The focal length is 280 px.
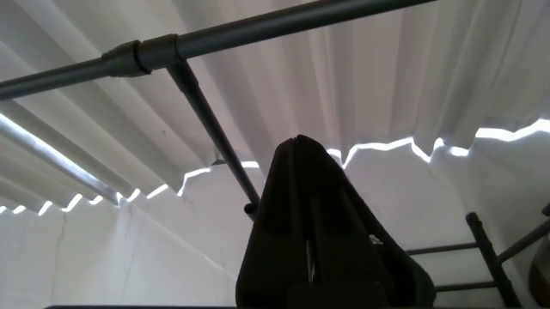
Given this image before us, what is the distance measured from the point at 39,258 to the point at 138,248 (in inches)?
24.16

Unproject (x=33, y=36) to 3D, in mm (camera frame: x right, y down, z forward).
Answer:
(-752, -370, 860)

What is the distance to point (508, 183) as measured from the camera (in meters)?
1.203

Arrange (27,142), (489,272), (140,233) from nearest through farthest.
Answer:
1. (489,272)
2. (27,142)
3. (140,233)

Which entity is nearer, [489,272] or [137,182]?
[489,272]

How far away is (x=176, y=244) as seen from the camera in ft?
4.544

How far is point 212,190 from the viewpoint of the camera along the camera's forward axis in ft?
4.948

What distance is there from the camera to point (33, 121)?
3.599 feet

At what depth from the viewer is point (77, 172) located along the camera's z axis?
4.571 feet

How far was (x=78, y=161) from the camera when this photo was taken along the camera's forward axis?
1.311 metres

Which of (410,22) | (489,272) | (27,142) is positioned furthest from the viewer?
(27,142)

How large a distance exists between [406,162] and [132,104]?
128.5 cm

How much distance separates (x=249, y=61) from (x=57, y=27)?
609mm

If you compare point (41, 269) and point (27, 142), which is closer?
point (27, 142)

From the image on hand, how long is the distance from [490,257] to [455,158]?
0.467 meters

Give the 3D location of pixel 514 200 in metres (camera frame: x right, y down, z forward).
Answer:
(1.010, 0.192, 1.161)

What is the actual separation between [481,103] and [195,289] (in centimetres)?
144.8

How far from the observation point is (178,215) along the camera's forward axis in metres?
1.472

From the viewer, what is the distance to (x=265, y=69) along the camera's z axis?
3.381 feet

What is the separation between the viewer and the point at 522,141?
4.206 feet

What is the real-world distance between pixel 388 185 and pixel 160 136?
111.4cm

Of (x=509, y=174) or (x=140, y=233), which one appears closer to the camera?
(x=509, y=174)

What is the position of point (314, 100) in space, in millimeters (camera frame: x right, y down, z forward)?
(169, -227, 1170)
